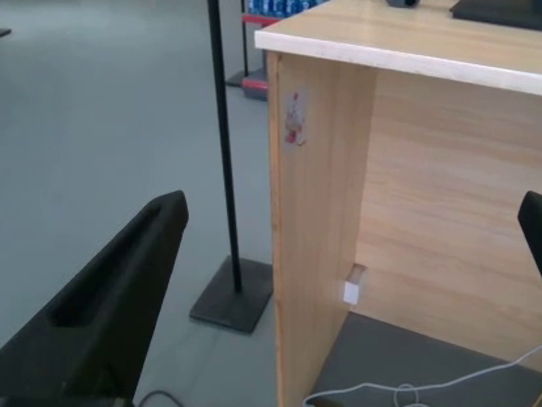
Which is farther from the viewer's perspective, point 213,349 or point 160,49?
point 160,49

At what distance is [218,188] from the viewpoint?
6.477 ft

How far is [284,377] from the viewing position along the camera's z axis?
895mm

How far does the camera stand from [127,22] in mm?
3733

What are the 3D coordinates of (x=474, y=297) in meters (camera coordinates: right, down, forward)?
(0.536, 0.250, 1.061)

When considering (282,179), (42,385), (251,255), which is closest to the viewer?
(42,385)

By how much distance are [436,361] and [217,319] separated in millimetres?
678

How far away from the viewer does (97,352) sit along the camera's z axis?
81mm

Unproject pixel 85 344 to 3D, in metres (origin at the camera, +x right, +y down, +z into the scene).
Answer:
(-0.033, 0.026, 0.080)

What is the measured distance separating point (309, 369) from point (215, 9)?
86.6cm

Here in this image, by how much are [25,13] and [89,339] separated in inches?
187.13

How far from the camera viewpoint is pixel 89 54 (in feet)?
10.655

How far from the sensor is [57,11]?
4068 millimetres

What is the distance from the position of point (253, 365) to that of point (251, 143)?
135.8 centimetres

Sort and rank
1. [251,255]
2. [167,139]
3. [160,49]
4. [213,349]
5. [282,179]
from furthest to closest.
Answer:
1. [160,49]
2. [167,139]
3. [251,255]
4. [213,349]
5. [282,179]

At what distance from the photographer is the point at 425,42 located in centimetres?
45.8

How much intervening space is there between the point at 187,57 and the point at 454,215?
261.4 centimetres

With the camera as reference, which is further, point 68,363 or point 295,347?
point 295,347

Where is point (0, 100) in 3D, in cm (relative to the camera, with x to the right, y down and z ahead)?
(-158.2, -60.2, 274.4)

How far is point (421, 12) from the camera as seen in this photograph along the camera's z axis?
0.574 m

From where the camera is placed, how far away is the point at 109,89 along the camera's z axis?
2759 mm

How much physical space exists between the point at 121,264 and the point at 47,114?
2.795 metres

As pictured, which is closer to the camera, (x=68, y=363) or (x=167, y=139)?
(x=68, y=363)
